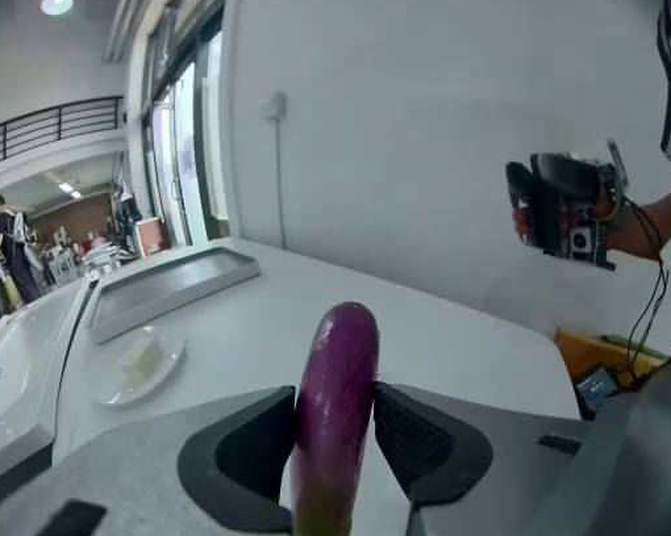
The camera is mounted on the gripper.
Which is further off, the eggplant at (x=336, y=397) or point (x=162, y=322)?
point (x=162, y=322)

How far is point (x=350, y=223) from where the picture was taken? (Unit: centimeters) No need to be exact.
57 cm.

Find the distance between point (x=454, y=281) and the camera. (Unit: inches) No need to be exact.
It's 18 in away.

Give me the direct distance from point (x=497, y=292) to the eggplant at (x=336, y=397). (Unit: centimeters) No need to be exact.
Around 49 cm, point to point.

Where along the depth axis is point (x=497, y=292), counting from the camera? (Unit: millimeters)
I'd estimate 391 mm.

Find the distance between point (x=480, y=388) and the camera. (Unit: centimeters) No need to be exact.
The camera is 18 cm from point (x=480, y=388).

